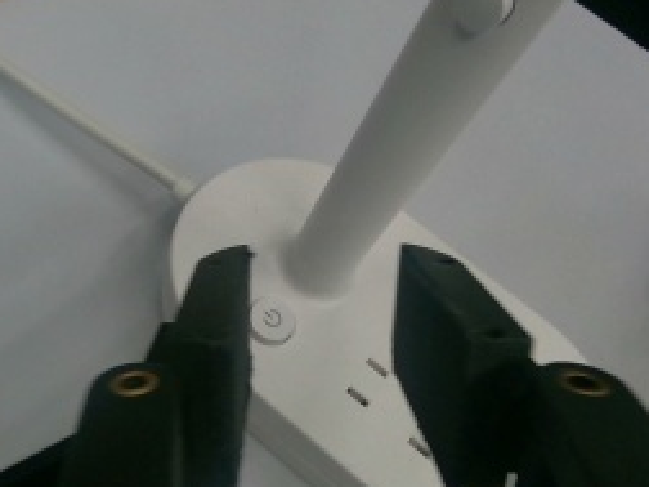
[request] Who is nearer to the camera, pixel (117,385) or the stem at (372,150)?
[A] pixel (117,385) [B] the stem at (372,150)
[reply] A
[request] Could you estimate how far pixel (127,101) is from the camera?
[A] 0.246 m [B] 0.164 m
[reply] A
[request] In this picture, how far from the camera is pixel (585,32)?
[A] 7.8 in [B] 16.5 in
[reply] B
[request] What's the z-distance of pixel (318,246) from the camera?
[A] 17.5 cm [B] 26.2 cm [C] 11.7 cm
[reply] A
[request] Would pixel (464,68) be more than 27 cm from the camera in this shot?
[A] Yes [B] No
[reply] B
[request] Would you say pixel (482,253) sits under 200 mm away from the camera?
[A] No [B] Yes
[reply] A
